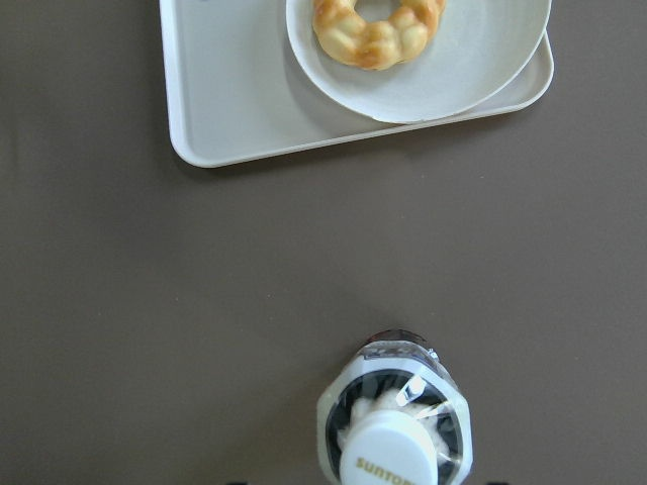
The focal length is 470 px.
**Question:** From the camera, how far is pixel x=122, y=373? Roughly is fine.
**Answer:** Approximately 38 cm.

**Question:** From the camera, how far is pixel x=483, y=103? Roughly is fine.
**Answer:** Approximately 36 cm.

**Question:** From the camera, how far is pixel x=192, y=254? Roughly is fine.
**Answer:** Approximately 39 cm.

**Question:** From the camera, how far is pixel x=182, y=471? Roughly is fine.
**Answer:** Approximately 36 cm.

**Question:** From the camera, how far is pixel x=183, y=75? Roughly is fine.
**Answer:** Approximately 41 cm.

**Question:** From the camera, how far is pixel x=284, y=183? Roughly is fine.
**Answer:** Approximately 38 cm.

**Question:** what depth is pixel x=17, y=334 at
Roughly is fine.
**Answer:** Approximately 40 cm.

